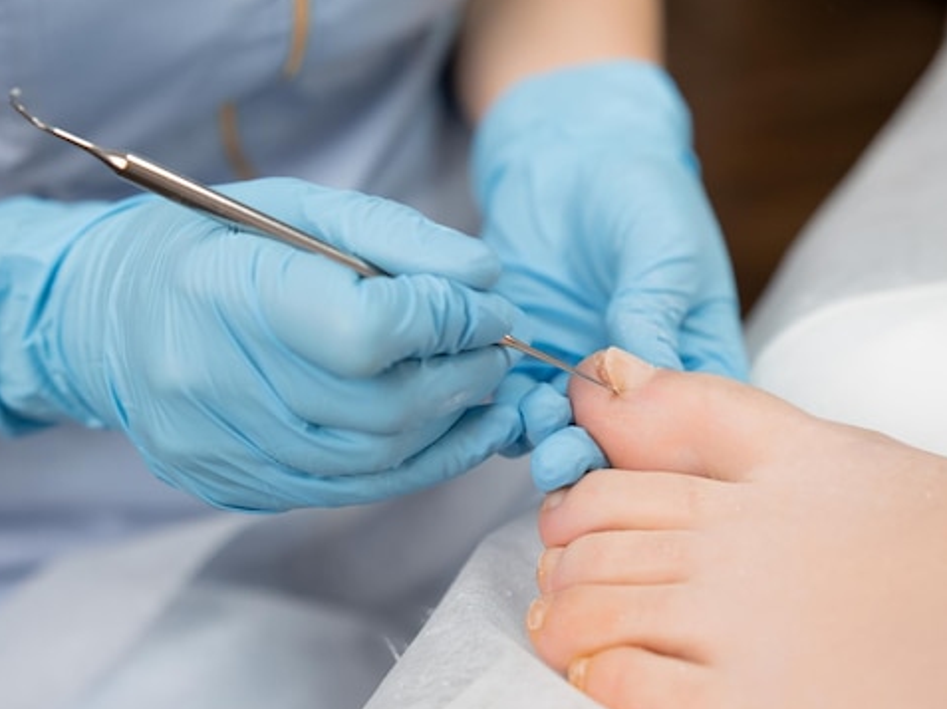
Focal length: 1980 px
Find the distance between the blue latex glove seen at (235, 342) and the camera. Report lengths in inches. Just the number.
19.1

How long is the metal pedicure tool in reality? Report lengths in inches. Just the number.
5.9

